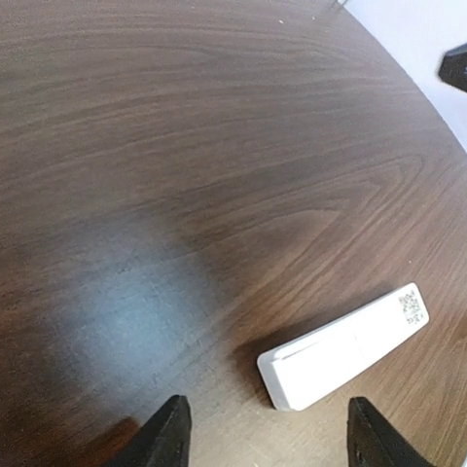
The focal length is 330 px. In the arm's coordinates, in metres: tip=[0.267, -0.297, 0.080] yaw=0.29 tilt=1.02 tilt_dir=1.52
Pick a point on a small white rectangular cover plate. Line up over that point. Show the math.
Small white rectangular cover plate: at (305, 369)
Where the gripper would land: (198, 410)
Offset right in the image ≈ 0.051 m
Offset up in the image ≈ 0.022 m
Image right, in the arm's axes = (cos(yaw), sin(yaw)) = (cos(0.29), sin(0.29)) = (0.958, 0.286)
Image up, in the arm's axes = (-sin(yaw), cos(yaw)) = (-0.286, 0.958)
Move = offset right × image right + offset up × image up = 0.051 × (0.958, 0.286) + 0.022 × (-0.286, 0.958) = (0.043, 0.036) m
Target = tip + move = (0.267, -0.297) + (0.043, 0.036) = (0.310, -0.261) m
Distance to move = √(0.043² + 0.036²) = 0.056 m
Lined up already (within 0.02 m)? 0.056 ≥ 0.02, so no
